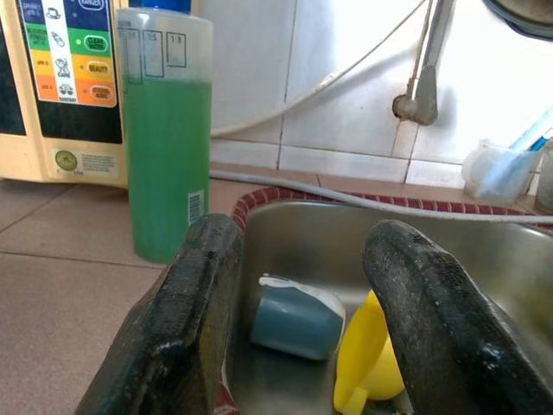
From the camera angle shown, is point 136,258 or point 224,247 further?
point 136,258

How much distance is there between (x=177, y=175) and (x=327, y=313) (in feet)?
0.745

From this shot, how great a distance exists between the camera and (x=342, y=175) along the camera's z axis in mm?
516

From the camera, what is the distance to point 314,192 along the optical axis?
17.30 inches

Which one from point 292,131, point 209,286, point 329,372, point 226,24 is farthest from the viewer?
point 292,131

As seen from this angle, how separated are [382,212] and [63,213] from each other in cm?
35.1

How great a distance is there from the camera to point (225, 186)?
1.402 feet

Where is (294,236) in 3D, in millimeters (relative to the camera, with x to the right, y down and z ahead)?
(20, 39, 443)

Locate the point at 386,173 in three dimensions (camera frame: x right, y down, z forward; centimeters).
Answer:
(16.0, -4.8, 51.7)

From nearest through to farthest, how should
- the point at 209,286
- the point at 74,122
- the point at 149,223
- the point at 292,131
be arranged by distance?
1. the point at 209,286
2. the point at 149,223
3. the point at 74,122
4. the point at 292,131

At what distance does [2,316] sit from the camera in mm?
202

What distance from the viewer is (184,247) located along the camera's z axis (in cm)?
8.1

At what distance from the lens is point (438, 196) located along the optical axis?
488 millimetres

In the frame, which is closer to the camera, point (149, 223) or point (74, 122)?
point (149, 223)

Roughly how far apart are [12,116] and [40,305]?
18.5 centimetres

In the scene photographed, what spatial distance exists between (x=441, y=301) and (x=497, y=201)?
482mm

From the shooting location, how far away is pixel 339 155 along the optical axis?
0.505 meters

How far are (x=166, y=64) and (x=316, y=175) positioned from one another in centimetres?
31.9

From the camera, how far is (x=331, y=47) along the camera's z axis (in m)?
0.448

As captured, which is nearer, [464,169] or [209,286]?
[209,286]

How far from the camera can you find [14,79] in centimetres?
28.9

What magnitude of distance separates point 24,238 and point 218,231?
10.37 inches

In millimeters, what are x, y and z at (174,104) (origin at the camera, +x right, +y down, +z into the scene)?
(-66, -65, 223)
